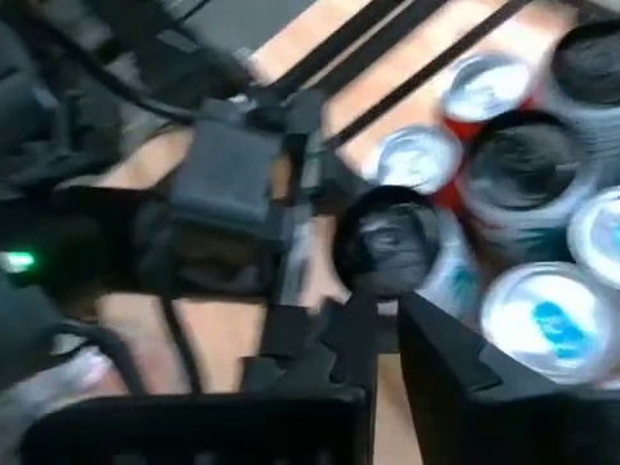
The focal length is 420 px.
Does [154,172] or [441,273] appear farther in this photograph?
[154,172]

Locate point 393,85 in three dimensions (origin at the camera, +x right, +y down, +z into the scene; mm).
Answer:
(103, -179, 503)

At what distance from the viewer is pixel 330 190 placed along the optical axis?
22.4 centimetres

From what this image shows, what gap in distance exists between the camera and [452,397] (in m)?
0.062

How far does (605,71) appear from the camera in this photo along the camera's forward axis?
0.184 m

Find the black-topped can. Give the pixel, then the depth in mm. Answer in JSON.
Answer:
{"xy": [386, 239], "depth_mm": 203}

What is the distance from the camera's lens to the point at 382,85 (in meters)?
0.510

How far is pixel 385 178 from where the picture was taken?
0.813ft

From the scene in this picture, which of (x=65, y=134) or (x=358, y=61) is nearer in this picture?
(x=65, y=134)

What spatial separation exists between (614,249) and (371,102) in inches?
14.98

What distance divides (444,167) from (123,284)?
18.0 cm

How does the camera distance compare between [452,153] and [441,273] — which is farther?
[452,153]

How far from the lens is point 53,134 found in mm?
201

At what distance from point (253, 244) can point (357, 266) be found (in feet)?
0.182

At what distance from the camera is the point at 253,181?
6.64 inches

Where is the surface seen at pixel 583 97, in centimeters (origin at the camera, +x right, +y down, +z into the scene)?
(12.9, -6.4, 18.4)

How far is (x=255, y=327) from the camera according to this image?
17.13 inches

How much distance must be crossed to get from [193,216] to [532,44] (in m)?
0.454
